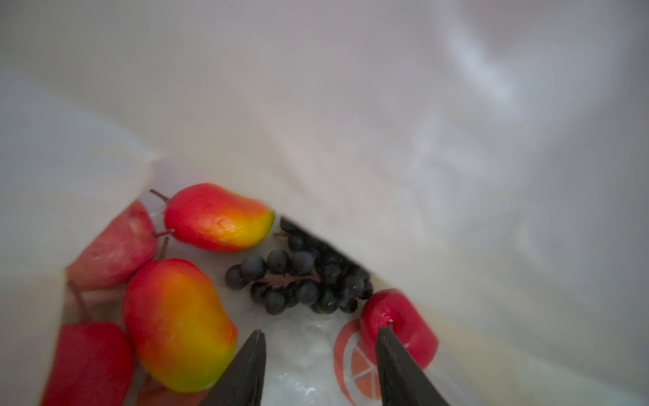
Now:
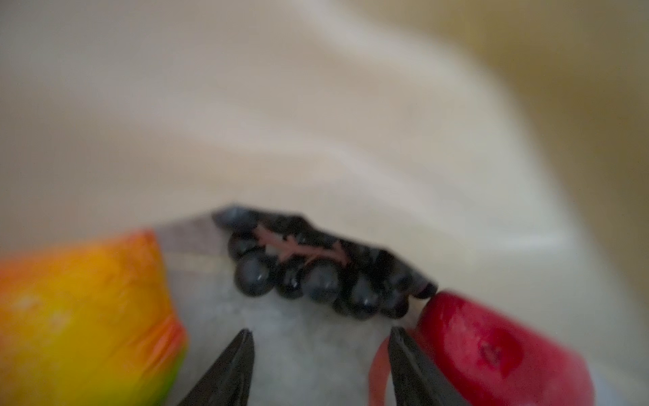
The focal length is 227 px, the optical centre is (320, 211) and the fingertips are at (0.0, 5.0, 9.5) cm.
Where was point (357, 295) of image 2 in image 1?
[325, 300]
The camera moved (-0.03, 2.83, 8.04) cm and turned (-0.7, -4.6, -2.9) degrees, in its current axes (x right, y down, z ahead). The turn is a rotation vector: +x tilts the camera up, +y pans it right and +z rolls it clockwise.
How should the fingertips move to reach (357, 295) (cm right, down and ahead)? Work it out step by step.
Match in image 1: (325, 300)
Lens distortion: small
Without the rotation = (325, 300) rotated by (0.7, 4.6, 2.9) degrees = (339, 298)
Parallax in x = 339 - 357 = -18 px
Pixels from centre = 339 - 320 = 19 px
Depth = (focal length · move right - pixels from centre · move ahead) / parallax = (227 · (-0.03) - 19 · 8.04) / (-18) = (-6.81 - 152.76) / (-18) = -159.57 / (-18) = 8.9 cm
Right of the camera ≈ 1.4 cm
Down from the camera ≈ 3.1 cm
From the fingertips = (right, down, depth) - fingertips = (1.4, 3.1, 8.9) - (0.0, 5.0, 9.5) = (1.4, -1.9, -0.6) cm
Would the fingertips close on that exact spot? no
